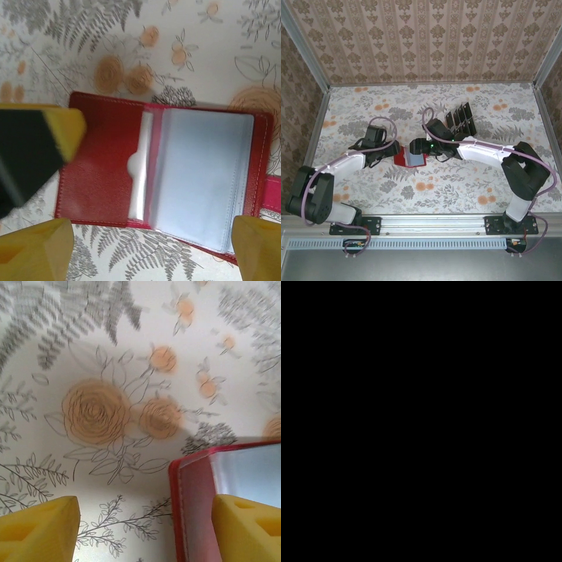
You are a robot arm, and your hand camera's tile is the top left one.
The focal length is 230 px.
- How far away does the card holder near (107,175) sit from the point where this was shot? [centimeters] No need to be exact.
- 18 cm, roughly.
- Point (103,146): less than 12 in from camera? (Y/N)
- Y
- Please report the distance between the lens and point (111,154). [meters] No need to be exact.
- About 0.18 m from the camera.
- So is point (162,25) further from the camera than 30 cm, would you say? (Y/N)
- N
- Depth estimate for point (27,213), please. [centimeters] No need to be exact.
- 31 cm, roughly.
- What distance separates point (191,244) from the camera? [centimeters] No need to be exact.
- Around 17 cm.
